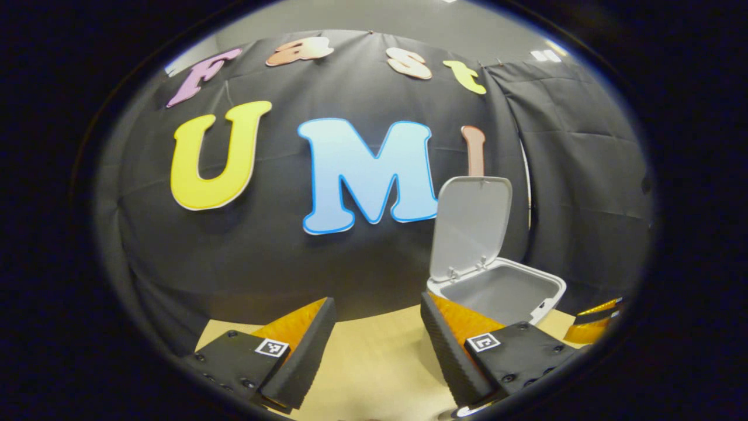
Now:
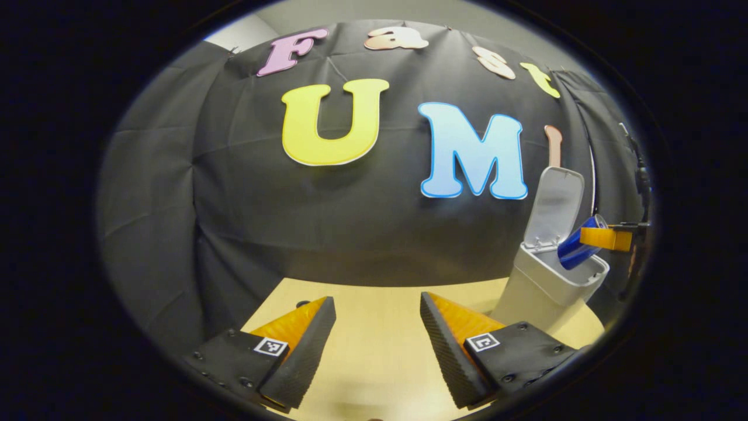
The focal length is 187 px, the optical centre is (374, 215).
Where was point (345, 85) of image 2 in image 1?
[227, 113]
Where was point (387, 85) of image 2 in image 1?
[269, 107]
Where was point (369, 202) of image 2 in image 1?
[253, 245]
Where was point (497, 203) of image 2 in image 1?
[405, 228]
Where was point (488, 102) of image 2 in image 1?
[389, 109]
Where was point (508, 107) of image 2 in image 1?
[415, 111]
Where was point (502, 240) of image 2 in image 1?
[419, 265]
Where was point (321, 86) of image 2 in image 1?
[207, 116]
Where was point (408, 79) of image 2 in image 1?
[295, 96]
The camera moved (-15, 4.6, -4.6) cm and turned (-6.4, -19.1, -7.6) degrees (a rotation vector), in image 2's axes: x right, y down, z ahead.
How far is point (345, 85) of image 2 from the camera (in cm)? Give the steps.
Match in image 1: (227, 113)
Lens distortion: too large to triangulate
Estimated depth ≈ 45.6 cm
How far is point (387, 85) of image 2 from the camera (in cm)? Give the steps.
Match in image 1: (269, 107)
Lens distortion: too large to triangulate
Estimated depth ≈ 45.8 cm
